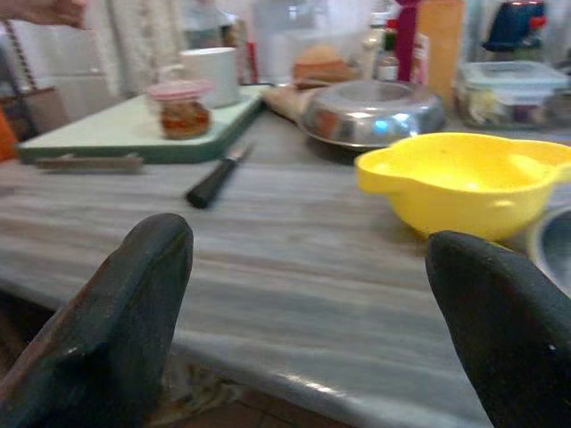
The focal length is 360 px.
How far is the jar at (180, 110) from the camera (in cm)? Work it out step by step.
Physical size ≈ 6.3 cm
Endpoints: (153, 110), (208, 110)
Size in the image = 208 - 153 = 55 px
Depth = focal length * physical size / size in the image = 360 * 6.3 / 55 = 41.2 cm
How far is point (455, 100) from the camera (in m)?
0.474
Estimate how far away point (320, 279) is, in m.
0.230
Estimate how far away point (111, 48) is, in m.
0.876
